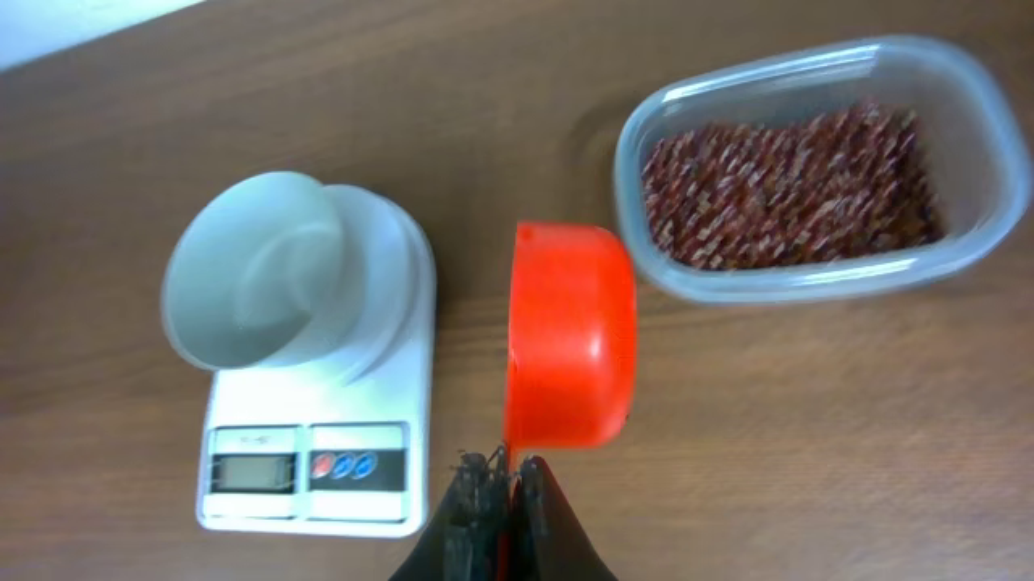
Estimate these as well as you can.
- Give the true size of the scoop @ (572, 281) along its longest axis.
- approx. 4 cm
- Of the scoop @ (572, 281) and the scale @ (314, 438), which one is farther from the camera?
- the scale
- 5.1 cm of clearance, enough for the scoop @ (572, 281)? Yes or no?
- yes
- Where along the depth axis is the bowl @ (907, 71), counting from the camera?
- approx. 24 cm
